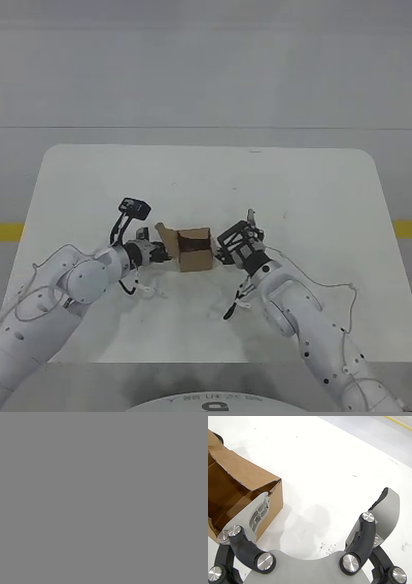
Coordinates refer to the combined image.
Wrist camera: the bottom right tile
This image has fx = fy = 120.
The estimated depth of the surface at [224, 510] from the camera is 18.0 cm.
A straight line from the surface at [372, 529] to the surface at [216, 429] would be 37.6 cm long.
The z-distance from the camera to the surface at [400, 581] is 6.7 cm.
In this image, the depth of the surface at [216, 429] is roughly 25.9 cm.
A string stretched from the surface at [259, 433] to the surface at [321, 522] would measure 25.8 cm.
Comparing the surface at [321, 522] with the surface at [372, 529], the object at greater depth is the surface at [321, 522].
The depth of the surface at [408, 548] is 20.5 cm.
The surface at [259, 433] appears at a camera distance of 27.2 cm.
